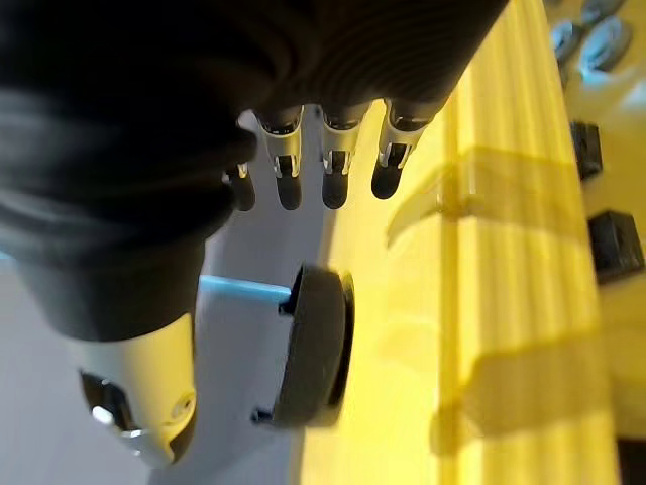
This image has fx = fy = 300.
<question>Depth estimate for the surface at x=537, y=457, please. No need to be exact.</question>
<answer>About 139 millimetres.</answer>
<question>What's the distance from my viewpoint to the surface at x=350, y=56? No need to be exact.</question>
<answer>It's roughly 66 millimetres from the lens.</answer>
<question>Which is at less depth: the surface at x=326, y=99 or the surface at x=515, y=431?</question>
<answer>The surface at x=326, y=99 is closest.</answer>
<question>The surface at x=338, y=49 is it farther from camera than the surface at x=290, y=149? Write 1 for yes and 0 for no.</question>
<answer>0</answer>
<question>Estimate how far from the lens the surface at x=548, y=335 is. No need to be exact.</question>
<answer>The surface at x=548, y=335 sits about 161 millimetres away.</answer>
